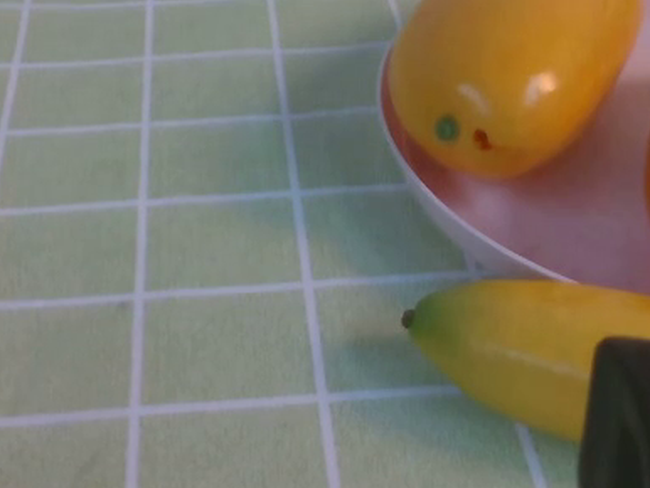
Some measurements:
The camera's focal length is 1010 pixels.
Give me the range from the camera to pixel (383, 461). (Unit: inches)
9.7
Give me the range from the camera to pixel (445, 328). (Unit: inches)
9.7
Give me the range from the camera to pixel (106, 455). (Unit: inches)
9.8
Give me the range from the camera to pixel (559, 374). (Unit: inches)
9.1
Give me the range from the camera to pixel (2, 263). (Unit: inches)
11.5
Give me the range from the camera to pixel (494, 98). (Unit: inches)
10.5
